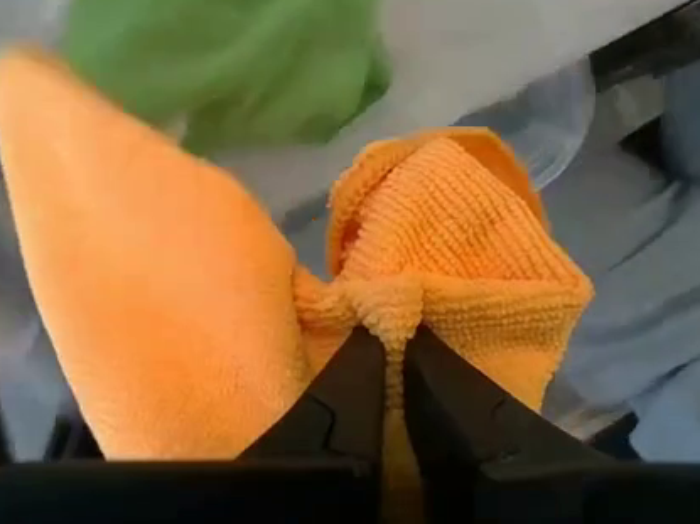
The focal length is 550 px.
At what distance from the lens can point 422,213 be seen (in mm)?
108

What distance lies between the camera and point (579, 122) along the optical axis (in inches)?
15.34

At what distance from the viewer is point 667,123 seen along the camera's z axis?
22.18 inches

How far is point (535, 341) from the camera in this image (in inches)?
4.03

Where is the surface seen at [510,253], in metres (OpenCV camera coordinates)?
(0.031, -0.002, 0.105)

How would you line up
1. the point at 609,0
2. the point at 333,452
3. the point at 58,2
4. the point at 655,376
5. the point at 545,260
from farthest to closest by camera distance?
1. the point at 655,376
2. the point at 609,0
3. the point at 58,2
4. the point at 545,260
5. the point at 333,452

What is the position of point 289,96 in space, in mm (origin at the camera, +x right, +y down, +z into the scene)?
(-36, -98, 322)

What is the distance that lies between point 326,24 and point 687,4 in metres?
0.26

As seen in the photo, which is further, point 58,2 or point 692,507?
point 58,2

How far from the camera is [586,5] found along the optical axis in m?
0.36

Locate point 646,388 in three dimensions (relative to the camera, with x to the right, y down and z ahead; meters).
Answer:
(0.362, 0.154, 0.668)

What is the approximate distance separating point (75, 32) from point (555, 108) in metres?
0.31

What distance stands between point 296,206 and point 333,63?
4.06 inches

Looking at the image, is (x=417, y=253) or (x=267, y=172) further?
(x=267, y=172)

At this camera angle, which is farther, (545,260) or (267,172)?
(267,172)

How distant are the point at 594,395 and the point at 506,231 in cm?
64.2

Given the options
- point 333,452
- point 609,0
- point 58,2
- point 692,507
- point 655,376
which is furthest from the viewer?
point 655,376

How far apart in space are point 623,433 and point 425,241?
28.86 inches

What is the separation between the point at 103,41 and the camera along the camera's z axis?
0.958ft

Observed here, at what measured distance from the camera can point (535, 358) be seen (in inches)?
4.06

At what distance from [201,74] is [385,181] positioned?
22.8 cm

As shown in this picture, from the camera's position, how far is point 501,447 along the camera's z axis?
0.06 metres

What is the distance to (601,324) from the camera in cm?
60.7
